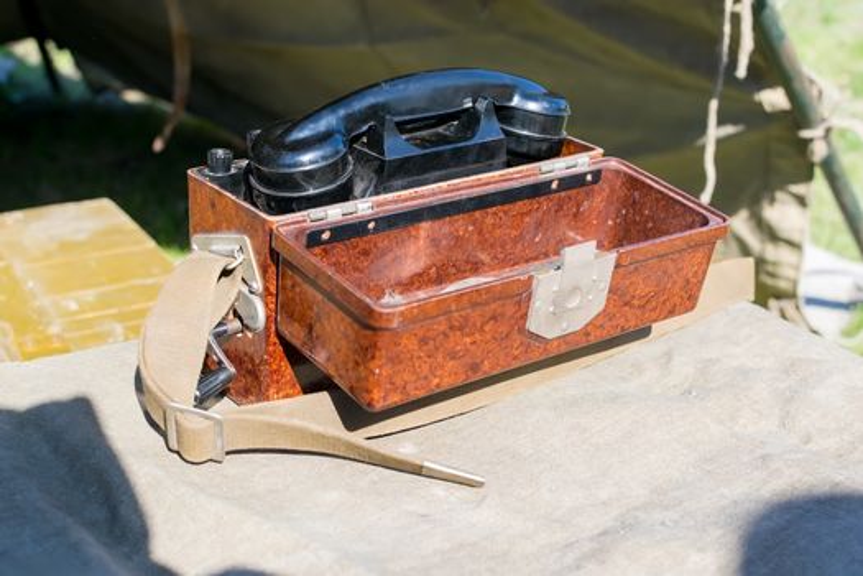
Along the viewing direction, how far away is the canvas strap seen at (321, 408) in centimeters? 114.7cm.
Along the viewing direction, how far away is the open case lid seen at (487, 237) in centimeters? 121.9cm.
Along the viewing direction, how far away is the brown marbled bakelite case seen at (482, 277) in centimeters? 122.9cm.
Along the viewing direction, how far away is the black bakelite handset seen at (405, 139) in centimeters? 120.8cm.
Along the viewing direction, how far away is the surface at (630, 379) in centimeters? 124.7cm.
